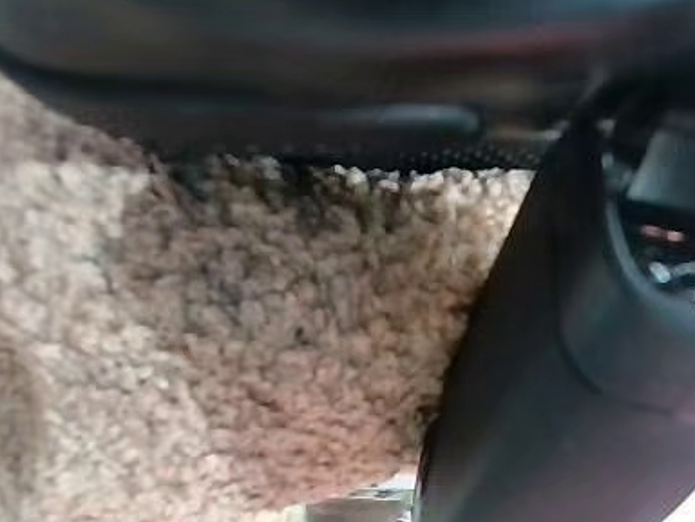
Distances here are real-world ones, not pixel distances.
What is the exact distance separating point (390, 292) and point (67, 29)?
0.04 meters

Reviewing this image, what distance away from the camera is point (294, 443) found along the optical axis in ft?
0.25

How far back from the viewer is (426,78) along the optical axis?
54mm

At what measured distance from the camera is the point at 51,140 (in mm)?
79

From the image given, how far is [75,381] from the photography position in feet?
0.26

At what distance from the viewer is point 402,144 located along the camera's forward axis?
0.07m

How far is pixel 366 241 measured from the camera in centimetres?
7.2

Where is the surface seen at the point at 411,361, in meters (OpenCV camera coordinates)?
(0.009, 0.014, 0.073)

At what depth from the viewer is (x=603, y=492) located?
0.197 ft

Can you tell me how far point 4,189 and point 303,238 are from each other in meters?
0.04

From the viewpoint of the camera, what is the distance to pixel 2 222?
3.13 inches

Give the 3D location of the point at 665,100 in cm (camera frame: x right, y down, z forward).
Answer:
(2.9, -1.5, 5.1)

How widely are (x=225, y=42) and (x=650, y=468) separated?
61 mm

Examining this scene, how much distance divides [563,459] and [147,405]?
0.06m

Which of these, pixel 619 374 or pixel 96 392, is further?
pixel 96 392

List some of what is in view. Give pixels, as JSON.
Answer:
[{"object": "cloth", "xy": [66, 332]}]

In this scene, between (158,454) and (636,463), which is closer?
(636,463)
